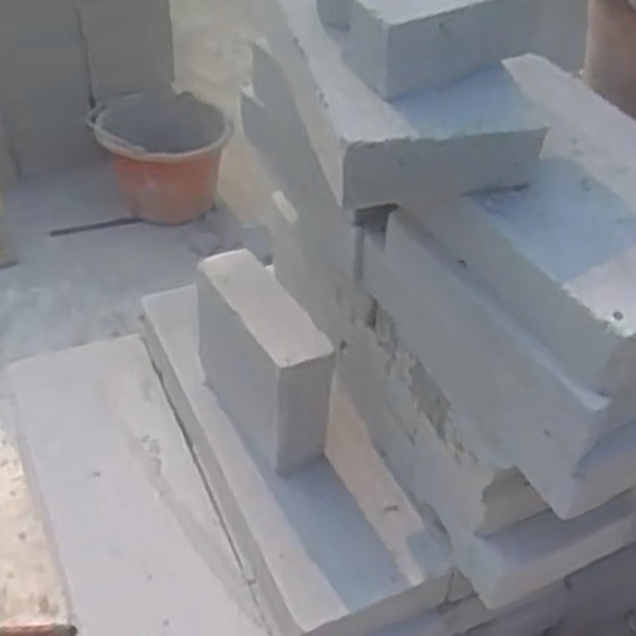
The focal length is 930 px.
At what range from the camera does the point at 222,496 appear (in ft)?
4.03

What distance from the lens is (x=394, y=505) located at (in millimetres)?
1174

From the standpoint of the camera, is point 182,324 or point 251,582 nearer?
point 251,582

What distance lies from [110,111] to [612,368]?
1.61 metres

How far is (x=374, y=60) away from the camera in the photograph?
2.927 feet

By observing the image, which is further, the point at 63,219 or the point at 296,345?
the point at 63,219

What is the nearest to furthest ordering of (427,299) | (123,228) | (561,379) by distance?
(561,379), (427,299), (123,228)

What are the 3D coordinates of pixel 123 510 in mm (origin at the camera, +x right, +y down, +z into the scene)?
(-253, 251, 1251)

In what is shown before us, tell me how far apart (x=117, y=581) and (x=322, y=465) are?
0.940 feet

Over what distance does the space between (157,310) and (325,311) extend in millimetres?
283

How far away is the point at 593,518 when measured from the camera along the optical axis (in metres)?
1.08

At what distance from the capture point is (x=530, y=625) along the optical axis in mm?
1278

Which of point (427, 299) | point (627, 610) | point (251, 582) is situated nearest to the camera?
point (427, 299)

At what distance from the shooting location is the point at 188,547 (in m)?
1.21

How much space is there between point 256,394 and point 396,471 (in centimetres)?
20.9

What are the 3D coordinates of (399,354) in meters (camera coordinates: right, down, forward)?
(0.097, 0.044, 1.109)

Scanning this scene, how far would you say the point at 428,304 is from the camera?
3.387ft

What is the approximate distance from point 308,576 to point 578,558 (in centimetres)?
32.3

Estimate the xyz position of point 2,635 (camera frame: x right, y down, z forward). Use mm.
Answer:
(-425, 428, 1308)

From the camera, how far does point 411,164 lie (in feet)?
2.85

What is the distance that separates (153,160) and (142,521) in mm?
912

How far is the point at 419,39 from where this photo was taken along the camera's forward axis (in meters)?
0.88

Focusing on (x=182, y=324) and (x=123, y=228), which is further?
(x=123, y=228)
